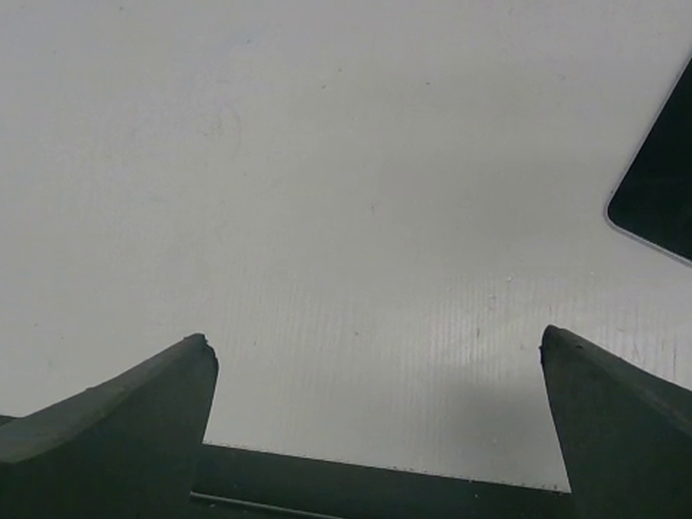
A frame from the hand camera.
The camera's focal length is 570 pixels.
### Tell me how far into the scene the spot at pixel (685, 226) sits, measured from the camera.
31.8 centimetres

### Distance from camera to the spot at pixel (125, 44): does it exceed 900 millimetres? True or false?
false

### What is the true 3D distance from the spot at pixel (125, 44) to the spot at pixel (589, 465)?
48.5 centimetres

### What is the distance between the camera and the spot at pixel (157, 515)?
11.2 centimetres

